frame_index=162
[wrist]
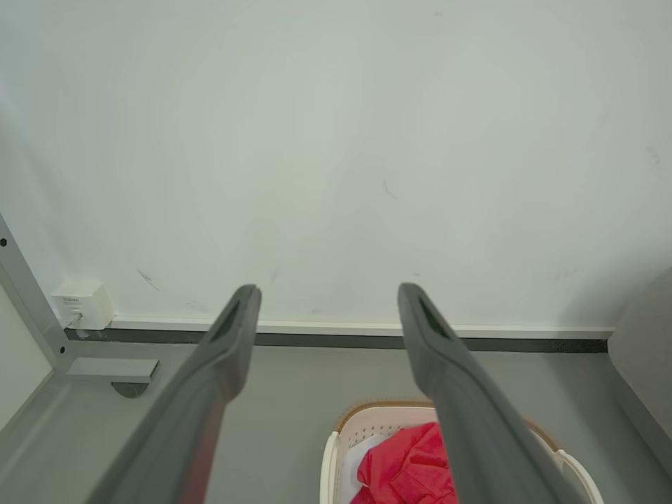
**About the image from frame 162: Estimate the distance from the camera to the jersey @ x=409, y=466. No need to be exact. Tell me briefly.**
The camera depth at the jersey @ x=409, y=466 is 40 centimeters.

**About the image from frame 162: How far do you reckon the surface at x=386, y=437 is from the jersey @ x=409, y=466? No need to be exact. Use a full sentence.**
From the surface at x=386, y=437 to the jersey @ x=409, y=466 it is 10 centimeters.

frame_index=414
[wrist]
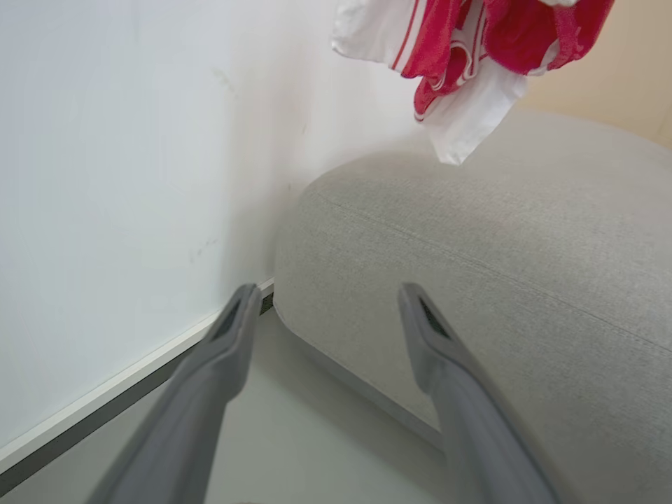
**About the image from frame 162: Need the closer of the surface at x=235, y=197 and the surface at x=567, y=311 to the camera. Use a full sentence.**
Of the two, the surface at x=235, y=197 and the surface at x=567, y=311, the one nearest the camera is the surface at x=235, y=197.

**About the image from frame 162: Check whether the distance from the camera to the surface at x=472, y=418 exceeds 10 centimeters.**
no

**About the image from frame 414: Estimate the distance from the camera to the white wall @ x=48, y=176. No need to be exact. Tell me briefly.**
The white wall @ x=48, y=176 is at a depth of 31 centimeters.

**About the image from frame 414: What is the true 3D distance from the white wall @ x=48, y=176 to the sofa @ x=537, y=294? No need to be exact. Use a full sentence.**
The straight-line distance between the white wall @ x=48, y=176 and the sofa @ x=537, y=294 is 49 centimeters.

